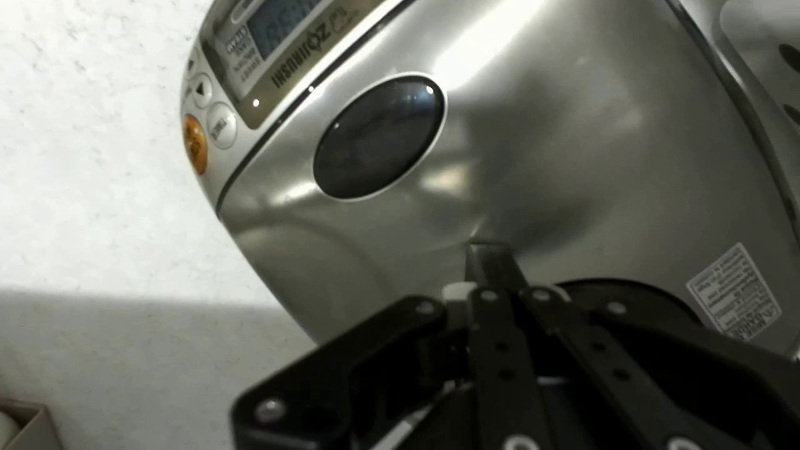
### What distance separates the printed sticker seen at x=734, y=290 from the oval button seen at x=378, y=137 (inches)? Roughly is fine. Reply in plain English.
Looks like 6 inches.

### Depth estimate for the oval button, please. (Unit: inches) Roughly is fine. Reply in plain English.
Somewhere near 7 inches.

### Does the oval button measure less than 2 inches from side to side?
yes

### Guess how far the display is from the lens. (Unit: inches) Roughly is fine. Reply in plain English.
The depth is 7 inches.

